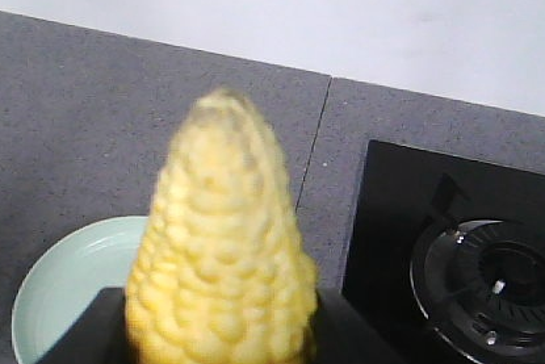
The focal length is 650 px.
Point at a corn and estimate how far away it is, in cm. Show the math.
Location: (219, 289)
Edge pixels: (126, 299), (314, 301)
Apparent size = √((314 - 126)² + (301 - 299)²) = 188 px
Actual size ≈ 3.0 cm
Distance = focal length × actual size / apparent size = 650 × 3.0 / 188 = 10.4 cm
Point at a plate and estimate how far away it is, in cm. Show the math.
Location: (92, 259)
Edge pixels: (12, 331), (144, 217)
Apparent size = √((144 - 12)² + (331 - 217)²) = 174 px
Actual size ≈ 15.9 cm
Distance = focal length × actual size / apparent size = 650 × 15.9 / 174 = 59.4 cm
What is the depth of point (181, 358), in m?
0.10
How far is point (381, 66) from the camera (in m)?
0.80
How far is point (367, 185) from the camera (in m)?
0.70
